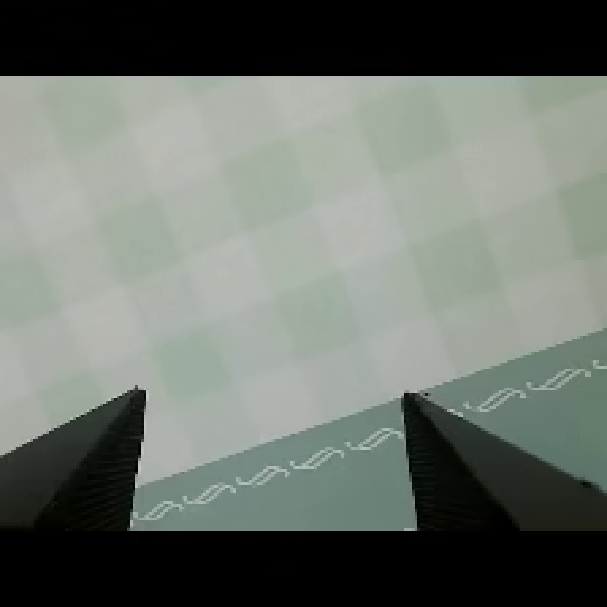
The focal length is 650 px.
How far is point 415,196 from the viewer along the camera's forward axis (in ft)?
1.120

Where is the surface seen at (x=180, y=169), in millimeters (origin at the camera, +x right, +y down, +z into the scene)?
(-56, -79, 356)

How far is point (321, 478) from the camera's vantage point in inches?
14.79

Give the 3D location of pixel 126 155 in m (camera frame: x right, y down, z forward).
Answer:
(-0.086, -0.087, 0.359)

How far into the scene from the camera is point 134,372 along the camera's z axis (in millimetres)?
381

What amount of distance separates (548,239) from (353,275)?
0.102m

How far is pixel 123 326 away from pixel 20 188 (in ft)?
0.321

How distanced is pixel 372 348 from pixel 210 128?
0.148 meters

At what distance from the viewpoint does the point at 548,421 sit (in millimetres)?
352

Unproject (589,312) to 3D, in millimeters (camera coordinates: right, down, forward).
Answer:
(160, -1, 340)

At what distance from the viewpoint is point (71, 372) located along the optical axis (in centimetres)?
38.6

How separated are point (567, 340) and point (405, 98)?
152 millimetres

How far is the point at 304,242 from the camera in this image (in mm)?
354

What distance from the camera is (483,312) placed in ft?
1.139

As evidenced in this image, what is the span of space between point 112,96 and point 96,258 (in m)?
0.090

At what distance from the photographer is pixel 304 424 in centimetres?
37.2

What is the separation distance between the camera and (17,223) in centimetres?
37.5

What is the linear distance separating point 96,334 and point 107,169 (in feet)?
0.312
